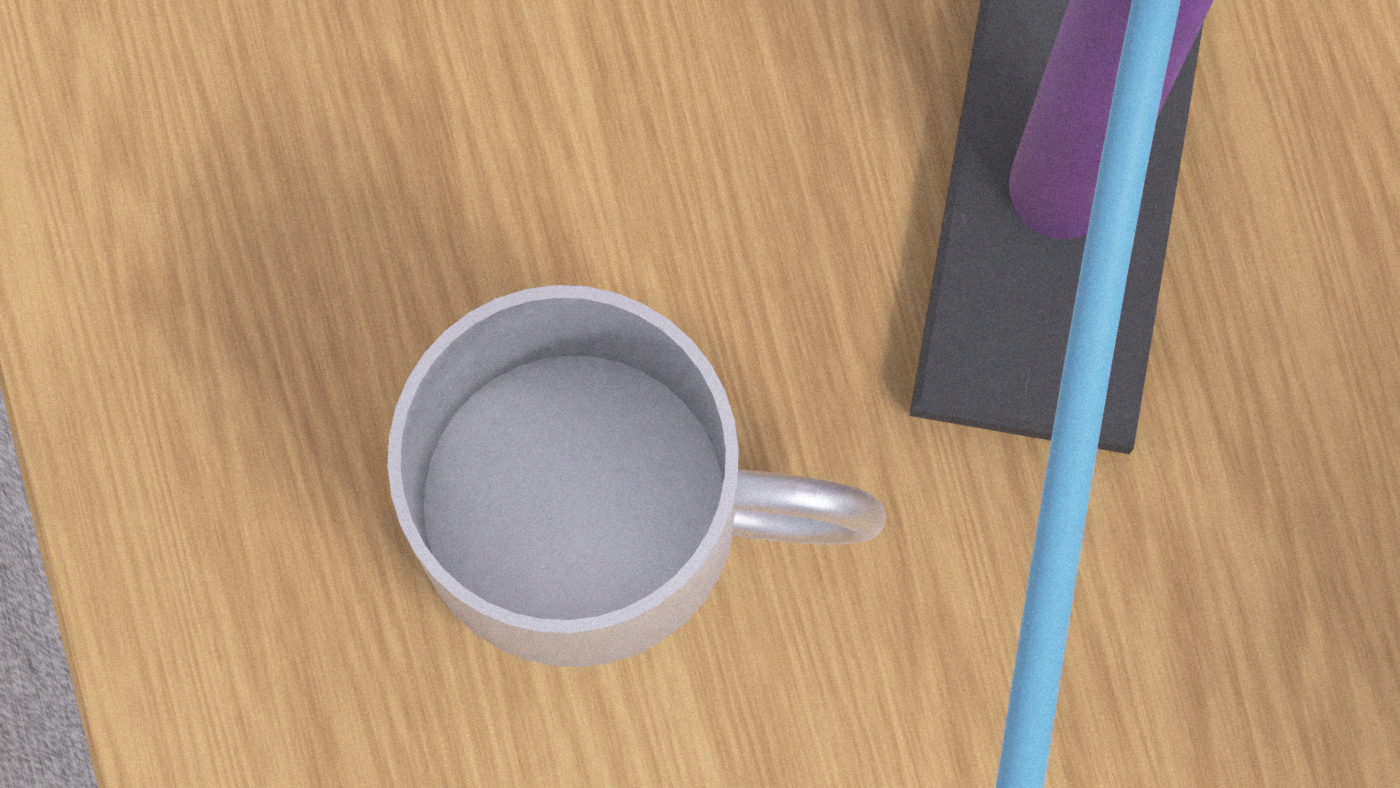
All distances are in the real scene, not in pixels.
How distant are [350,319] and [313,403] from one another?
2.4 centimetres

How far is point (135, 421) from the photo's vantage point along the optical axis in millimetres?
1103

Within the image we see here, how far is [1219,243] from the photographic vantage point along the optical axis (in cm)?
111.0

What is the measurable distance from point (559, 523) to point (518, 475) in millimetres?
16

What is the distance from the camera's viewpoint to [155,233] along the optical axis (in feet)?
3.644

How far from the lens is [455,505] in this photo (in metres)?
1.096

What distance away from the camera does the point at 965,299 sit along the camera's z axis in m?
1.092

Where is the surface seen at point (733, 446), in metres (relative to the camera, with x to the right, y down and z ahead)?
(0.008, 0.012, 1.012)

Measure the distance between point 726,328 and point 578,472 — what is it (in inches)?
2.11

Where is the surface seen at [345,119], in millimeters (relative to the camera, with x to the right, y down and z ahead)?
(-92, -71, 1115)

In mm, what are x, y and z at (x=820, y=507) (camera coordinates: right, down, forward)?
(29, 27, 1023)

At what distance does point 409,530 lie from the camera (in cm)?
100.9

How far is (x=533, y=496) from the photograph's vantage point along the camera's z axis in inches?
43.15

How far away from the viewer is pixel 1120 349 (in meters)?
1.091

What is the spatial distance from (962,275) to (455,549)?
0.479ft

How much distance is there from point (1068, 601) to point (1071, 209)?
22.1cm

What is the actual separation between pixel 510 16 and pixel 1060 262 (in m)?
0.157

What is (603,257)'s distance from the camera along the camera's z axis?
3.640 ft
